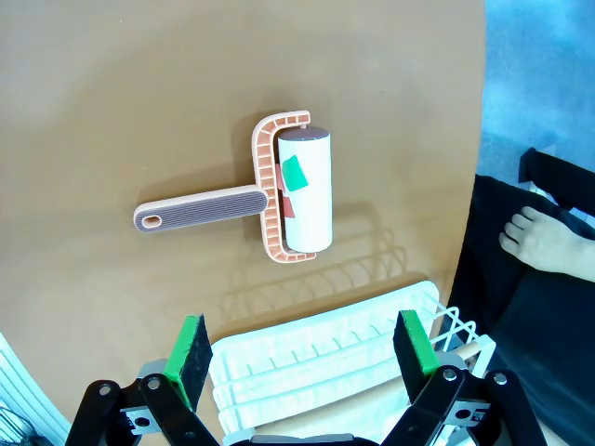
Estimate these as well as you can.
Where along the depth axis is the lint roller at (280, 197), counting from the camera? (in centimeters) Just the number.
28.9
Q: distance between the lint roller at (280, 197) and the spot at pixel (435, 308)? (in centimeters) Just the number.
29.1
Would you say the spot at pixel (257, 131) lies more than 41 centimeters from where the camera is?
No
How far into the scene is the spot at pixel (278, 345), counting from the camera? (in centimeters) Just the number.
36.7
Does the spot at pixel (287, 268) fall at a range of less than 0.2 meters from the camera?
No
